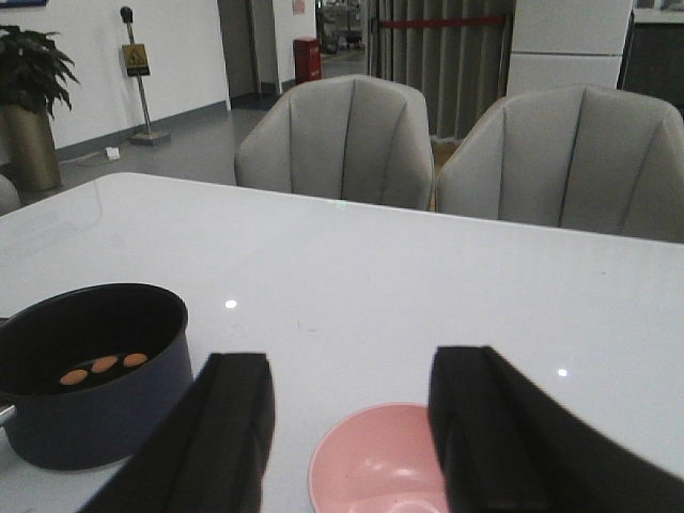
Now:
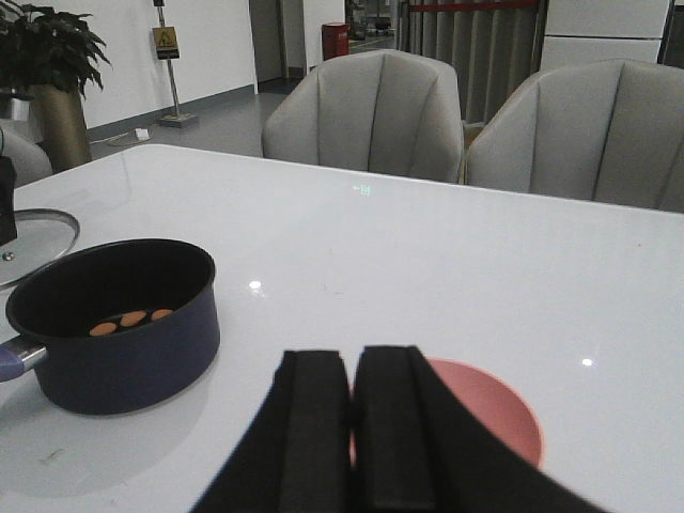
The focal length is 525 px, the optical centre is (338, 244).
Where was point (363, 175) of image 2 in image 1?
[337, 203]
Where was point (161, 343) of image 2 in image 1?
[134, 396]
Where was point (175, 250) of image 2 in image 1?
[147, 293]
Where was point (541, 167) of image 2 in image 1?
[509, 189]
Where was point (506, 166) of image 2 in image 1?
[475, 189]
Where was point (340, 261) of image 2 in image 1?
[314, 295]
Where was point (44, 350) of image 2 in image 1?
[12, 408]
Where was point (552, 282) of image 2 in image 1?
[521, 312]
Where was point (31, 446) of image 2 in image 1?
[2, 506]
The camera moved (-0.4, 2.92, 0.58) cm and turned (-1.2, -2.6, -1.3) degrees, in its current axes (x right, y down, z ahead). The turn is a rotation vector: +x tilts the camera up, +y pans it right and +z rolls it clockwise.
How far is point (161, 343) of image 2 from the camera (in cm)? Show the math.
Match in image 1: (134, 396)
Lens distortion: small
Corrected for the turn = (134, 396) rotated by (1.2, 2.6, 1.3) degrees = (159, 377)
Parallax in y = 377 − 343 = 34 px
Pixels from centre = 377 − 244 = 133 px
Depth = (focal length × move down − pixels from centre × move ahead) / parallax = (525 × 2.92 − 133 × 0.58) / 34 = (1533 − 77.14) / 34 = 1455.86 / 34 = 42.8 cm
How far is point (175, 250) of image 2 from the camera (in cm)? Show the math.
Match in image 1: (147, 293)
Lens distortion: small
Corrected for the turn = (147, 293) rotated by (1.2, 2.6, 1.3) degrees = (173, 277)
Parallax in y = 277 − 250 = 27 px
Pixels from centre = 277 − 244 = 33 px
Depth = (focal length × move down − pixels from centre × move ahead) / parallax = (525 × 2.92 − 33 × 0.58) / 27 = (1533 − 19.14) / 27 = 1513.86 / 27 = 56.1 cm
